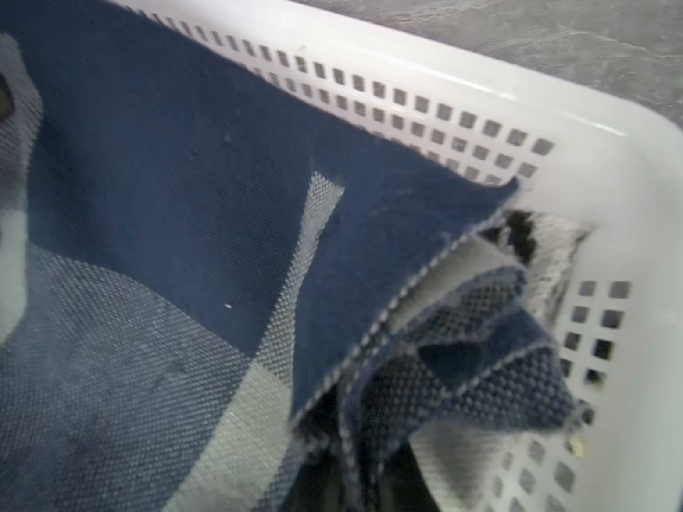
Question: How much distance separates the camera from point 80,208?
Answer: 5 inches

Question: Give me the depth of point 167,13.
Answer: 5 inches

Question: How far is point 620,173 from where the picture was taken?
Answer: 4 inches

Question: I want to know how far point 80,208 is from point 167,13.
Answer: 4 inches

Question: What depth does the camera see point 88,161 at?
Answer: 5 inches

Question: What's the distance between point 248,11 and point 88,161?
Answer: 4 inches

Question: For point 296,266 and point 416,474, which is farther from the camera?
Answer: Point 296,266

Question: what is distance of point 248,11 to the camera
Answer: 5 inches

